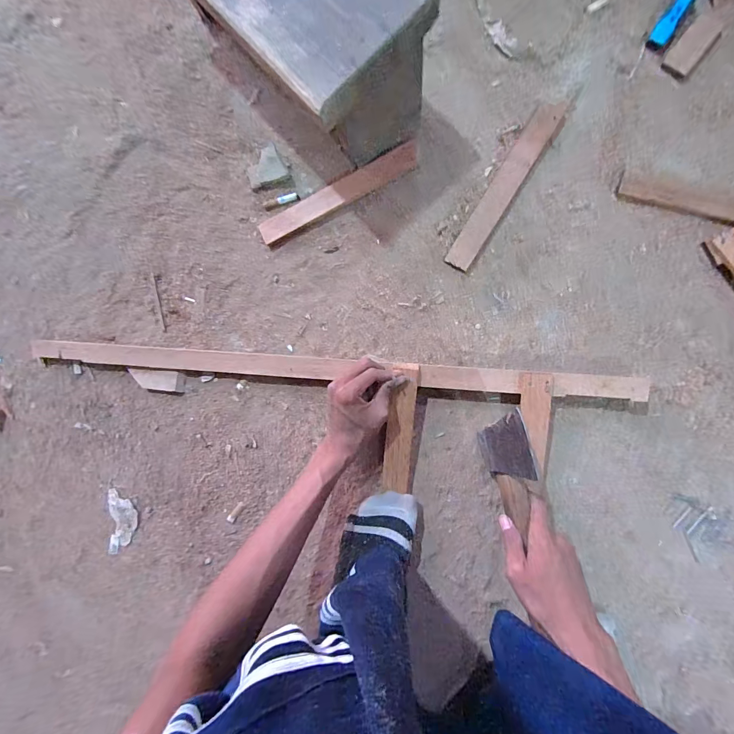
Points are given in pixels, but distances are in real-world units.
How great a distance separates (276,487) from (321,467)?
0.136m

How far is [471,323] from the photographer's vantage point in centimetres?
50.9

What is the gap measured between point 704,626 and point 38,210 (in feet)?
3.766

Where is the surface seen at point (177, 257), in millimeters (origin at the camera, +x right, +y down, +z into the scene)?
(-297, -172, 566)

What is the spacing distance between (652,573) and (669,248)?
16.85 inches

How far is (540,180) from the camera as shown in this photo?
0.499m

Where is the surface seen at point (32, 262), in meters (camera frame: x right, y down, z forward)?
(-0.552, -0.172, 0.598)

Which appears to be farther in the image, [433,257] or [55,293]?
[55,293]

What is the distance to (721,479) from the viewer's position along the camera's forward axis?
1.539ft

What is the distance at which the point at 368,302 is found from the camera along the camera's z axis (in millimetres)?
528

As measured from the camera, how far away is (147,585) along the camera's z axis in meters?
0.554

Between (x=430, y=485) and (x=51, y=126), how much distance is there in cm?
82.4

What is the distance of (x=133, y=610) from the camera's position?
21.91 inches

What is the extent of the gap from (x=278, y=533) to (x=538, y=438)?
1.106 ft

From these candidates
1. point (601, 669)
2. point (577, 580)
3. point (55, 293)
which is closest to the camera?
point (601, 669)

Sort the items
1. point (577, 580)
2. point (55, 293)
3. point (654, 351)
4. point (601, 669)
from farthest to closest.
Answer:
1. point (55, 293)
2. point (654, 351)
3. point (577, 580)
4. point (601, 669)

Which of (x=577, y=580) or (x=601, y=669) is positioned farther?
(x=577, y=580)

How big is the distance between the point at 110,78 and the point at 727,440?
1054mm

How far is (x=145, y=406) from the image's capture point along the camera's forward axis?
56.5 centimetres

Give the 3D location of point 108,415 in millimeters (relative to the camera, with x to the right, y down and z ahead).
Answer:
(-413, 77, 578)

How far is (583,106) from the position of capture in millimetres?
496

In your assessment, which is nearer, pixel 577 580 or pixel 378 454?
pixel 577 580

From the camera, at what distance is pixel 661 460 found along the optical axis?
47.4 cm
